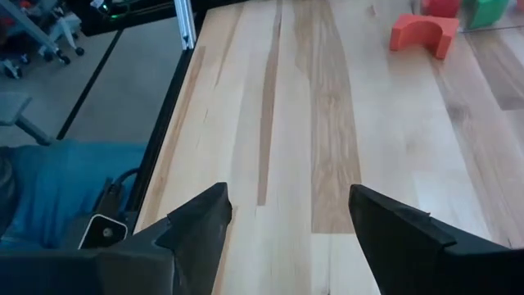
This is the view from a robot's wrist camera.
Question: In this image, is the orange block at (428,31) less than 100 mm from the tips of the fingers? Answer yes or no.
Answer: No

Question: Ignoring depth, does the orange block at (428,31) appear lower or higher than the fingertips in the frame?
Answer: Higher

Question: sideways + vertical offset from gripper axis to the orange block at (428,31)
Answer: 170 mm right, 75 mm up

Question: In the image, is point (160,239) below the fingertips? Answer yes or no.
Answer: Yes

